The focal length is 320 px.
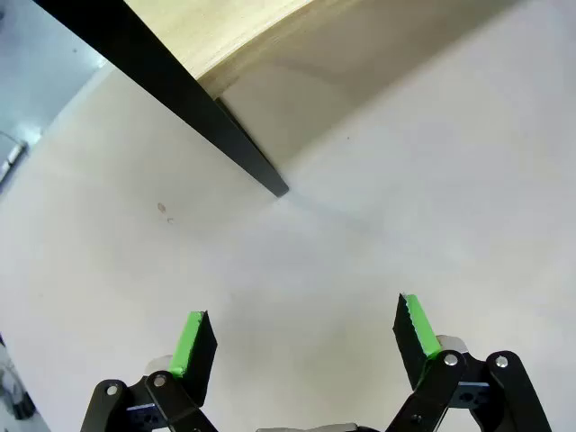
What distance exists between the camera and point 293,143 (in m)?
0.248

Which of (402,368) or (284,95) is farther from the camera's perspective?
(284,95)

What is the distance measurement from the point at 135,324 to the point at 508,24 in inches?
18.58

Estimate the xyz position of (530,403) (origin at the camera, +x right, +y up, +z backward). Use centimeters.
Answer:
(6.8, -4.9, -6.6)

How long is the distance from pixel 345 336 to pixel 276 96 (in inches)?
7.74

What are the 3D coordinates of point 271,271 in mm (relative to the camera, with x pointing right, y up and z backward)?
(-17, -29, -240)

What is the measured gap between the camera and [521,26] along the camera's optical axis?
0.780 feet

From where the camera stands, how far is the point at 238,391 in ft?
0.768

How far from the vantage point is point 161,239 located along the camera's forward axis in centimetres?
25.2

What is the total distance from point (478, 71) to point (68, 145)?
40.8cm

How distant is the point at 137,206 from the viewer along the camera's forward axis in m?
0.258

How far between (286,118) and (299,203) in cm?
7.1

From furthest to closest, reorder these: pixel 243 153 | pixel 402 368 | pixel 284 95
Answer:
pixel 284 95
pixel 402 368
pixel 243 153

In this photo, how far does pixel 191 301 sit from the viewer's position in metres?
0.245

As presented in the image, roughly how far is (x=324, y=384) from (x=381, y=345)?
52 mm

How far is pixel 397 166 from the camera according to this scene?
23.8cm

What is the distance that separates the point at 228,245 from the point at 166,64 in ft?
0.572

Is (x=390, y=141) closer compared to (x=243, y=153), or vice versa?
(x=243, y=153)

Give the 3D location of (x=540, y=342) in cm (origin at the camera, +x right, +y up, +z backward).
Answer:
(21.1, -9.4, -21.0)

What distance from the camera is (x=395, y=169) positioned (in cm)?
23.8

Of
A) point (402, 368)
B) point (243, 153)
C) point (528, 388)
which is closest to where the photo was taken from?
point (528, 388)

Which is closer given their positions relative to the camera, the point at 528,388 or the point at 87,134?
the point at 528,388

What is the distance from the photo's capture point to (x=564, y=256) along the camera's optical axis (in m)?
0.215
